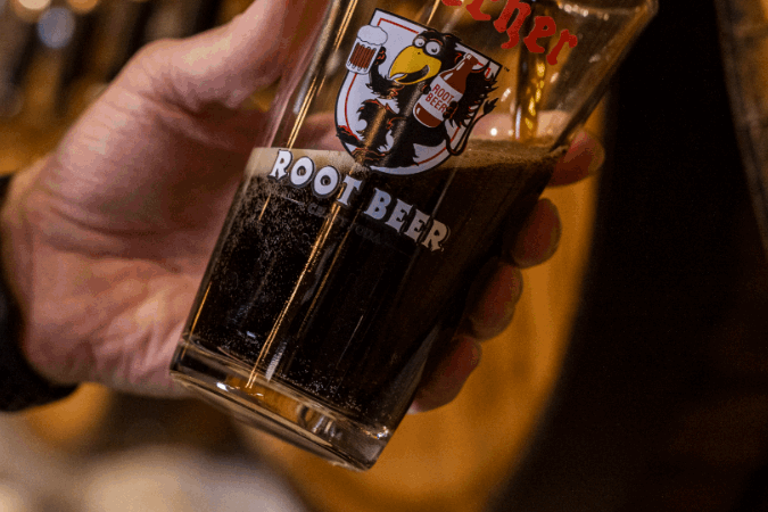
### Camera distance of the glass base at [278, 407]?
about 479 millimetres

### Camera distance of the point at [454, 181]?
about 464 millimetres

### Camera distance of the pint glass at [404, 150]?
about 459 millimetres

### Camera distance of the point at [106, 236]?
about 655 millimetres

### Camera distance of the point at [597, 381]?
about 622 millimetres

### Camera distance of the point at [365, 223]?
about 464 millimetres

